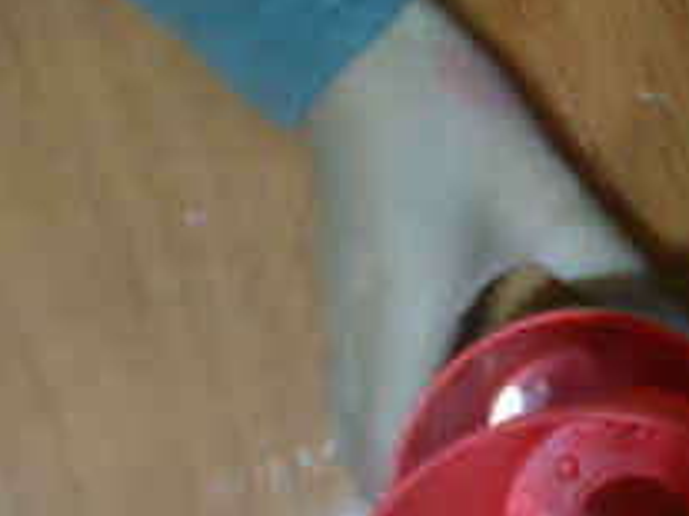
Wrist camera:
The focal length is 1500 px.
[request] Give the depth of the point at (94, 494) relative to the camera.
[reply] about 40.6cm
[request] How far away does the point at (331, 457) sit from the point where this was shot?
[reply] about 39.6cm
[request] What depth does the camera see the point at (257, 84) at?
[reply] about 38.9cm
